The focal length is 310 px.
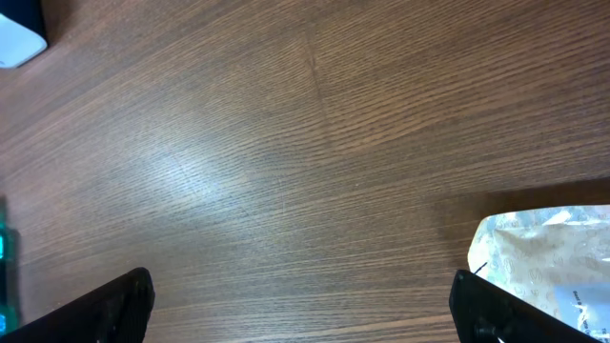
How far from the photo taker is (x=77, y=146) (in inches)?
12.92

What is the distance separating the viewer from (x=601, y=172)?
171 millimetres

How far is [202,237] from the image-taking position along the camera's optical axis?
0.268m

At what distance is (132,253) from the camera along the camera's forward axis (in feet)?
0.974

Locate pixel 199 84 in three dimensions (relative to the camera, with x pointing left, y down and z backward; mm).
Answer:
(90, -76, -271)

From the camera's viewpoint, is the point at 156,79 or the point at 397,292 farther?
the point at 156,79

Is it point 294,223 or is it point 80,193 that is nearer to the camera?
point 294,223

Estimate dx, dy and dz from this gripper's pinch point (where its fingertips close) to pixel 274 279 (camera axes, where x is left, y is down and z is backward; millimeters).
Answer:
(22, 51, -148)

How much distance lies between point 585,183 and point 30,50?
51.9 centimetres

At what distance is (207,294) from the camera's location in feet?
0.871

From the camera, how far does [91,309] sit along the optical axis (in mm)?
69

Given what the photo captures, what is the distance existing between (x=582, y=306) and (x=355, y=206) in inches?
5.09

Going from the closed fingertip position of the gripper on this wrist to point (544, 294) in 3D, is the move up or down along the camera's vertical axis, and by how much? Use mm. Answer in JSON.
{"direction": "down", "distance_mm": 30}

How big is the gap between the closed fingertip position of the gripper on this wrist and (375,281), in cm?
13.7

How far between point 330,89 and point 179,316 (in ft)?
0.777

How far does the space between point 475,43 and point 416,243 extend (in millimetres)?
134

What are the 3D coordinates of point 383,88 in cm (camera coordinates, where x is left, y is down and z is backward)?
(-5.7, -5.7, -21.5)

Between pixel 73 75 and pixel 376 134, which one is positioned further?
pixel 73 75

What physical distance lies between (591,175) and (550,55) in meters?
0.073

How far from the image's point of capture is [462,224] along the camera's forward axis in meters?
0.196

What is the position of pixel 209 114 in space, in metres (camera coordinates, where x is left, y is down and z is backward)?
(0.080, -0.048, -0.267)

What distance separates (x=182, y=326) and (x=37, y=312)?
8.23 inches

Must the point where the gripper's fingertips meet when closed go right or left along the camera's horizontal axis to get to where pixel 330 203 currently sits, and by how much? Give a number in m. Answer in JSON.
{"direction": "right", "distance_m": 0.021}

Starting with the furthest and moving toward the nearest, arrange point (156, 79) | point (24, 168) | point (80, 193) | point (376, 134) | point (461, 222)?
point (24, 168)
point (80, 193)
point (156, 79)
point (376, 134)
point (461, 222)

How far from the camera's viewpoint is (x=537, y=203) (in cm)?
18.2

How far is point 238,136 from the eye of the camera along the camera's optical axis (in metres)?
0.256

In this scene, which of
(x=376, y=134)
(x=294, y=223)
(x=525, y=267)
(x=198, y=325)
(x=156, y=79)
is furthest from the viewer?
(x=156, y=79)
